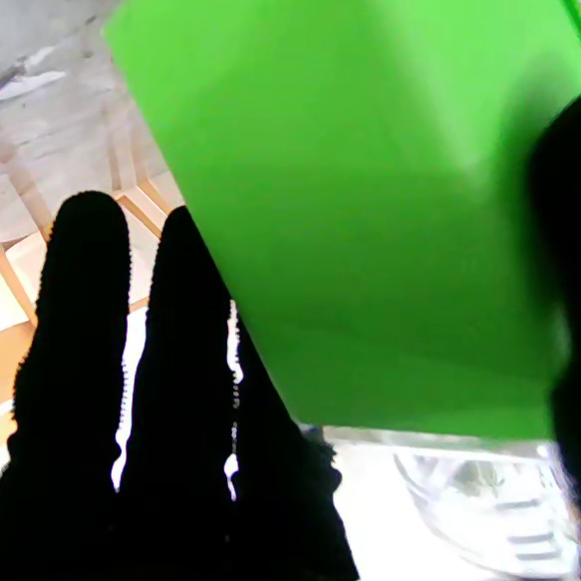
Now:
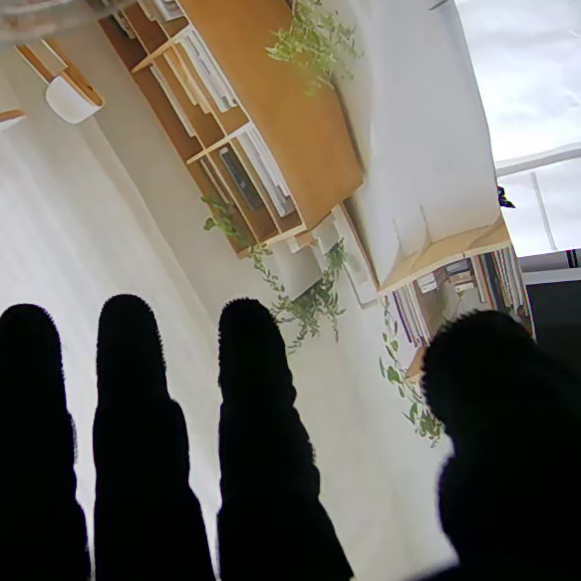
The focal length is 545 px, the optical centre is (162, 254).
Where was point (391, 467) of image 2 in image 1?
out of view
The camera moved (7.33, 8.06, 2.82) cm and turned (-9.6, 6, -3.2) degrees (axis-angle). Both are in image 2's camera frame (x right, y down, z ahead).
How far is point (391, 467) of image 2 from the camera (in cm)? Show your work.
Same point in image 1: out of view, so can't triangulate
Depth: about 68.4 cm
